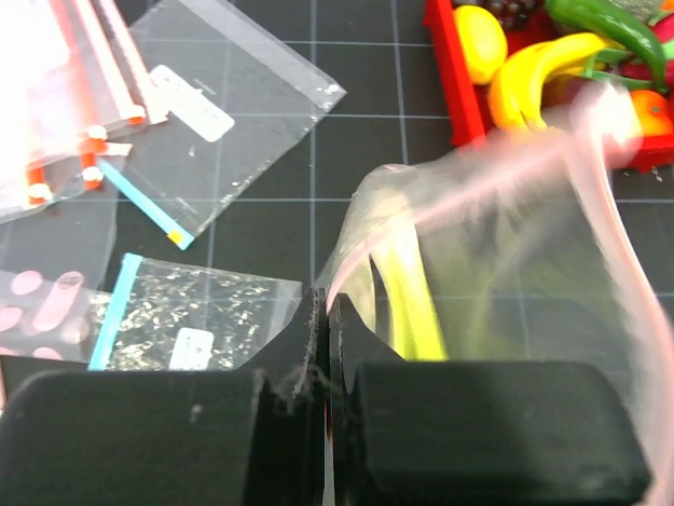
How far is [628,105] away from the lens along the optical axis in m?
0.442

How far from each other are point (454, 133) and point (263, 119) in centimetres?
21.4

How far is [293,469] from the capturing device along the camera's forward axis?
6.1 cm

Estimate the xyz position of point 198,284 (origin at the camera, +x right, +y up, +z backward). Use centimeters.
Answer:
(-13.6, -3.1, -41.8)

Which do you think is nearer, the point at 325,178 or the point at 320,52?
the point at 325,178

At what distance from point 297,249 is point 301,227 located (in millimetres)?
25

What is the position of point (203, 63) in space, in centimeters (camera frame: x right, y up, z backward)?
(-15.9, 22.6, -50.1)

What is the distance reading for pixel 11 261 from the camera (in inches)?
16.28

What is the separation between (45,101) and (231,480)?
0.564 metres

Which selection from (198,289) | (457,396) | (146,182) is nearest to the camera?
(457,396)

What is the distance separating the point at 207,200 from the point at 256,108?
0.124 metres

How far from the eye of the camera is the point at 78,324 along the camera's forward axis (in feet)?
1.301

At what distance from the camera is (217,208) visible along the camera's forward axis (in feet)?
1.455

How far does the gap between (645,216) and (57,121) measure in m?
0.656

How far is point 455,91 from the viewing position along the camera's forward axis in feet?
1.420

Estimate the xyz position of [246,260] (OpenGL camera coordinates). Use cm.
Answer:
(-9.2, -0.8, -42.9)

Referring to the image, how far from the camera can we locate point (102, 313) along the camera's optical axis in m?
0.402

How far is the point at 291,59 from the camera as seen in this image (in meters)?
0.507

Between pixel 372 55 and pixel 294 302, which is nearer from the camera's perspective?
pixel 294 302

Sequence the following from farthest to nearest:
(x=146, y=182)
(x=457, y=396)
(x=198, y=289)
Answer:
(x=146, y=182)
(x=198, y=289)
(x=457, y=396)

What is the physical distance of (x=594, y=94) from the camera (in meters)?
0.442

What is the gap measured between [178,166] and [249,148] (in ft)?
0.259

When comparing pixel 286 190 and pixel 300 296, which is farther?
pixel 286 190
